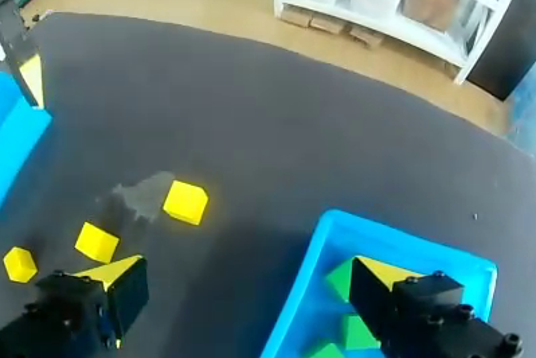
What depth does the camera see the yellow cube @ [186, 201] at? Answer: Around 25.2 cm.
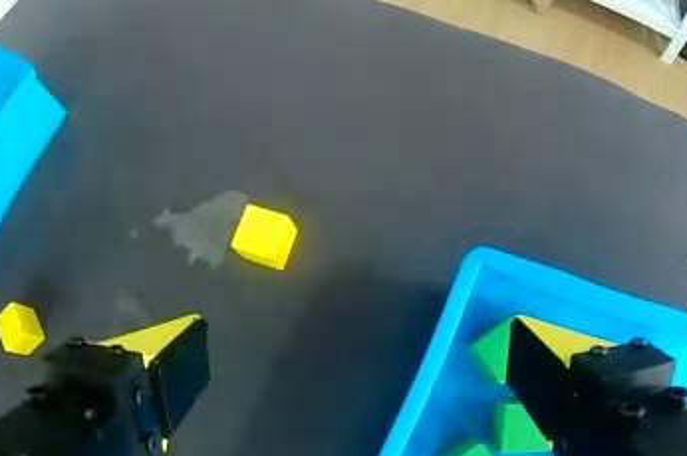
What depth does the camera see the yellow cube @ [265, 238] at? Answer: Around 25.1 cm.
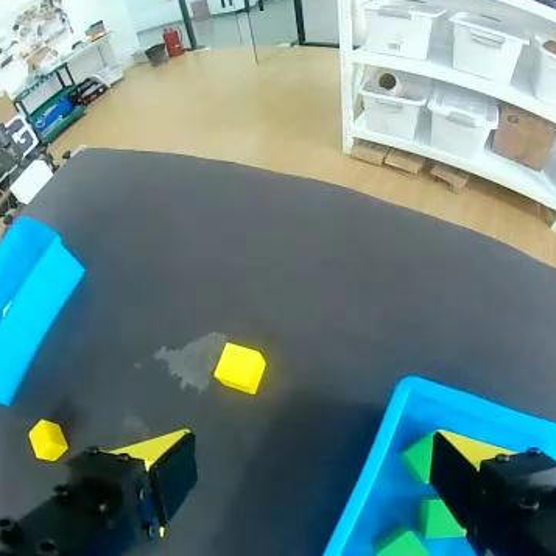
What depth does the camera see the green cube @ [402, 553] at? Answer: Around 17.9 cm.
